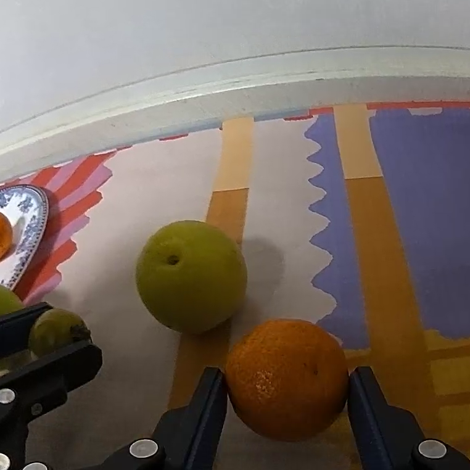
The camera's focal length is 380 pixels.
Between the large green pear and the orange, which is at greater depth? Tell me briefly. The large green pear, I'd say.
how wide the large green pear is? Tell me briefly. The large green pear: about 5.0 cm.
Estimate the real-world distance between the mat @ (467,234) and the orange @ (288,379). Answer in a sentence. I get 14.1 cm.
